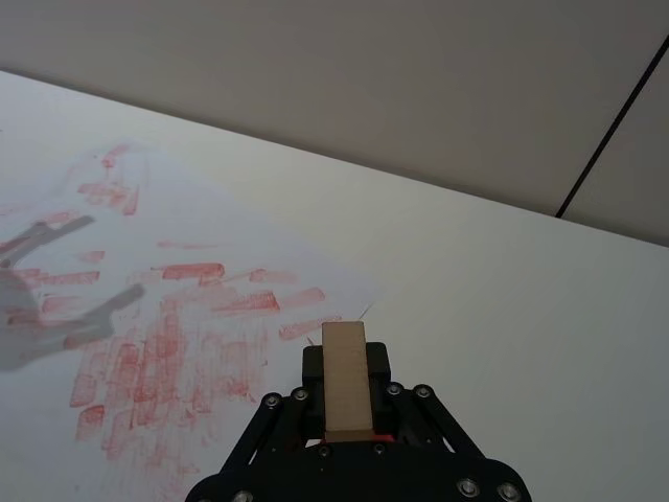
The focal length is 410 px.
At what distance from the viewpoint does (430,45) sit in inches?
12.00

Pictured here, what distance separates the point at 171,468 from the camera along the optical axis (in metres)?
0.205

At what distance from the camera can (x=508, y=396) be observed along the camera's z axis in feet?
0.818

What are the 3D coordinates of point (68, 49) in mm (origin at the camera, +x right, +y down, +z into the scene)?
(-284, -216, 437)

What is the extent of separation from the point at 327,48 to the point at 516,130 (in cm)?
16.7

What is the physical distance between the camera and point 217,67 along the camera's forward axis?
389mm

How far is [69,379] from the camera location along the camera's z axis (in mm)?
233

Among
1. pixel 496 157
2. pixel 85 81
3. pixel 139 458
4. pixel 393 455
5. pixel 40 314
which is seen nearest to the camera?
pixel 393 455

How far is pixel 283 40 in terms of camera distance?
1.133ft

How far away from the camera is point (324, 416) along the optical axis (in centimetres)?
14.2

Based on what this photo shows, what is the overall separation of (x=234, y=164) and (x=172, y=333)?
18.1 cm

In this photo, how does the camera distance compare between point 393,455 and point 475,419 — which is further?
point 475,419

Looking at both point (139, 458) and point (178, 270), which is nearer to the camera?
point (139, 458)

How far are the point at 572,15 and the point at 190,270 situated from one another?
0.994 ft

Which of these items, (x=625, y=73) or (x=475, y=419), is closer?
(x=475, y=419)

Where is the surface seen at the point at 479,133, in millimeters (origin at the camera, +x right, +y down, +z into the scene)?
(122, -98, 342)

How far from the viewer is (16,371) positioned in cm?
23.5

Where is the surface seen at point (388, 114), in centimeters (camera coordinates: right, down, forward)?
(4.9, -12.0, 36.1)

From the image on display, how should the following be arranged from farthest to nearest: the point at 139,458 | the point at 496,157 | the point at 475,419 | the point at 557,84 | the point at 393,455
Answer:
the point at 496,157, the point at 557,84, the point at 475,419, the point at 139,458, the point at 393,455

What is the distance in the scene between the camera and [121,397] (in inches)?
8.96

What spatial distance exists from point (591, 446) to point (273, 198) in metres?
0.280

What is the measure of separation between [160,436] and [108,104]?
365 mm

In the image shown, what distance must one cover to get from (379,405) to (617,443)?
0.180 metres
